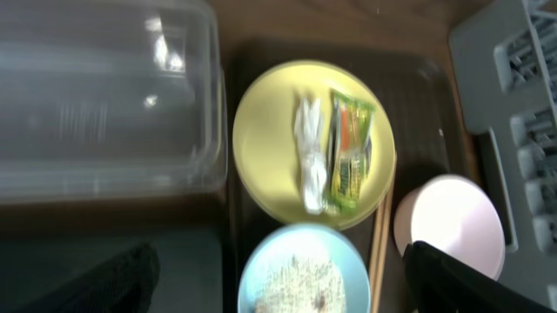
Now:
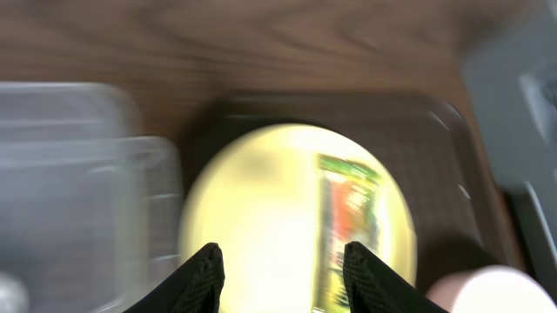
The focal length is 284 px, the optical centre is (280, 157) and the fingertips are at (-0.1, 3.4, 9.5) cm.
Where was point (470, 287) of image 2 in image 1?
[427, 191]
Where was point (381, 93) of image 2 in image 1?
[382, 51]
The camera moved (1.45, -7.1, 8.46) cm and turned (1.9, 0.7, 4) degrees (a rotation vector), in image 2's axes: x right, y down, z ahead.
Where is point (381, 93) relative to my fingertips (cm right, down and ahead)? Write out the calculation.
In image 1: (382, 51)
Lens distortion: small
Without the rotation = (382, 51) rotated by (-1.9, -0.7, -4) degrees = (370, 55)
Disparity in y = 55 - 93 = -38 px
Pixels from centre = 55 - 157 = -102 px
Depth = (focal length · move down - pixels from centre · move ahead) / disparity = (284 · (-7.1) - (-102) · 8.46) / (-38) = (-2016.4 - (-862.92)) / (-38) = -1153.48 / (-38) = 30.4 cm
Right of the camera = (x - centre x) · depth / focal length = (381 - 280) · 30.4 / 284 = 10.8 cm
Down from the camera = (y - centre y) · depth / focal length = (93 - 157) · 30.4 / 284 = -6.9 cm
From the fingertips = (right, down, depth) - fingertips = (10.8, -6.9, 30.4) - (-0.1, 3.4, 9.5) = (10.9, -10.3, 20.9) cm
Between the fingers? no
